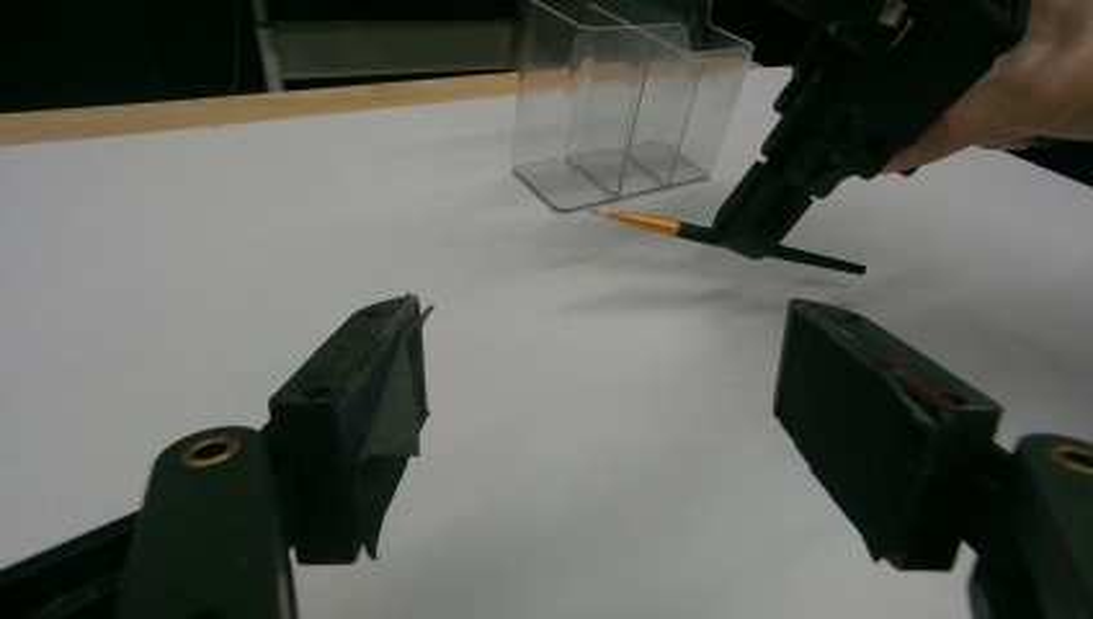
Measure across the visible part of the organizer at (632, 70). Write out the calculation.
Real size: about 13.2 cm
Edge pixels: (519, 105), (733, 105)
Size in pixels = 733 - 519 = 214 px
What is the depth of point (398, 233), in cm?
29.5
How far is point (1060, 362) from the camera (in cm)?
28.4
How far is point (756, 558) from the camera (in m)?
0.183
